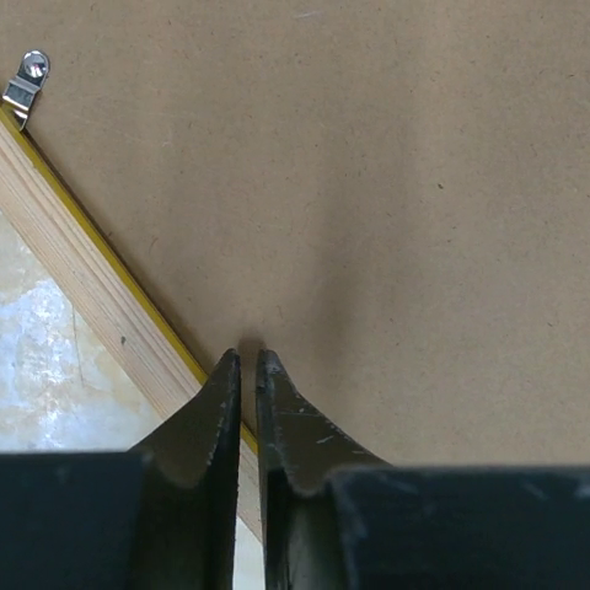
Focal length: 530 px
Operator: Estimate depth: the brown backing board at (423, 191).
(a) 14.8 centimetres
(b) 30.6 centimetres
(c) 21.3 centimetres
(d) 44.0 centimetres
Robot: a
Operator: Is the target, the small metal clip, left or right of where the fingers are?
(a) right
(b) left
Robot: b
Operator: To get my fingers lined up with the brown backing board at (423, 191), which way and how far do I move sideways?
(a) left by 4.8 centimetres
(b) right by 4.8 centimetres
Robot: b
Operator: how far in front of the tool tip is the small metal clip, along the approach
(a) 5.6 centimetres
(b) 1.2 centimetres
(c) 2.6 centimetres
Robot: a
